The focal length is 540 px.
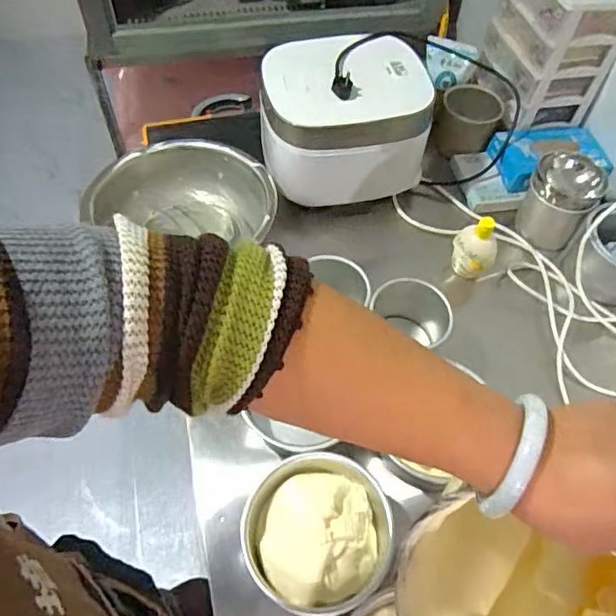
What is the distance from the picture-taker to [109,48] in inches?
46.48

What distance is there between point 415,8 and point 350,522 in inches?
45.81

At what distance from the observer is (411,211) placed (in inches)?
38.50

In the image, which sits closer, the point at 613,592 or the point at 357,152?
the point at 613,592

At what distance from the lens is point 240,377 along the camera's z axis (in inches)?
11.47

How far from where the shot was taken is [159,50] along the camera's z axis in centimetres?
120.2

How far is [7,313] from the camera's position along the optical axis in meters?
0.237

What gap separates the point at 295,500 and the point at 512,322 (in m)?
0.454

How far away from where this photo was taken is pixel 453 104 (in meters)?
0.992

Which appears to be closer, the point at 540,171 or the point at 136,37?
the point at 540,171

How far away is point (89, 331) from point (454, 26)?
4.201ft

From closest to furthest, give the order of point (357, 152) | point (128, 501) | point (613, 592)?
1. point (613, 592)
2. point (357, 152)
3. point (128, 501)

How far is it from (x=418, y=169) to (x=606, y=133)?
1.231 feet

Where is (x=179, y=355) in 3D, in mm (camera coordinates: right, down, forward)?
(-65, 23, 282)

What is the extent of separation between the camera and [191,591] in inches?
48.62

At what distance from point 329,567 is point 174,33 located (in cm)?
109.5

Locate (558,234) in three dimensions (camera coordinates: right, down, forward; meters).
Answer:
(0.419, -0.124, 0.888)

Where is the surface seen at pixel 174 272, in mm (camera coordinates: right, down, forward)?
(-68, -19, 284)

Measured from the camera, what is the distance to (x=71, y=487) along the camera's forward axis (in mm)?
1321

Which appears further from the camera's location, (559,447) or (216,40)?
(216,40)

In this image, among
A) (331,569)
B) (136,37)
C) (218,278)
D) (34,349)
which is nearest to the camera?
(34,349)

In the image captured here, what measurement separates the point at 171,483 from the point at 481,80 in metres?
1.125

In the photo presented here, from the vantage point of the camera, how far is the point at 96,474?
1340 mm
